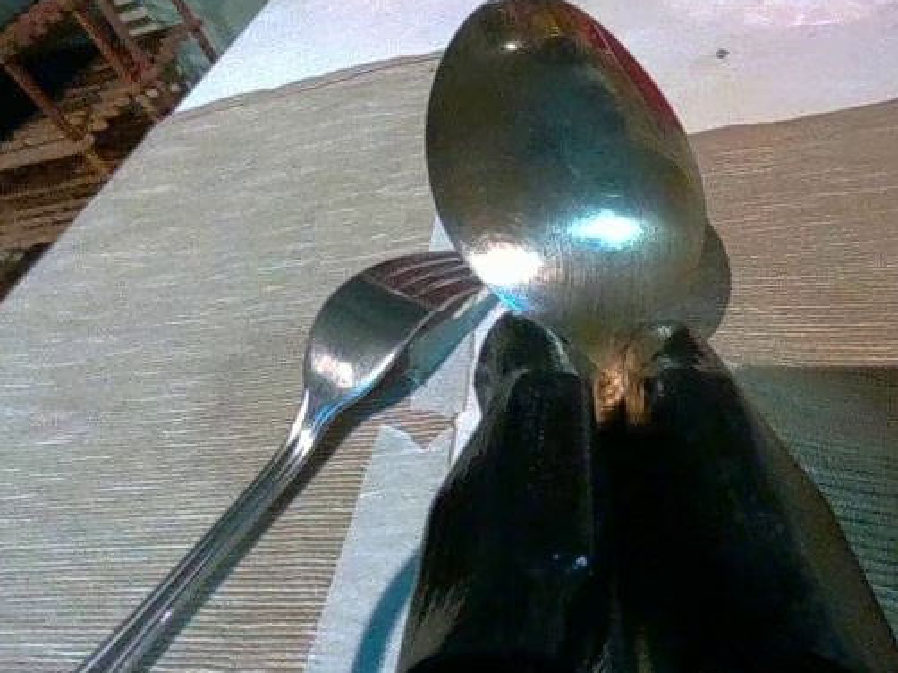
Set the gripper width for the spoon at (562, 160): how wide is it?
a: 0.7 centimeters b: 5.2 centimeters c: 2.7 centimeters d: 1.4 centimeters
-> b
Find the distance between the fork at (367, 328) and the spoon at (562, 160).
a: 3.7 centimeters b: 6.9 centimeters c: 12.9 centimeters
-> b
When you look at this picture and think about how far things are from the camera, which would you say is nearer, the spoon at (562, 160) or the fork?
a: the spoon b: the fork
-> a
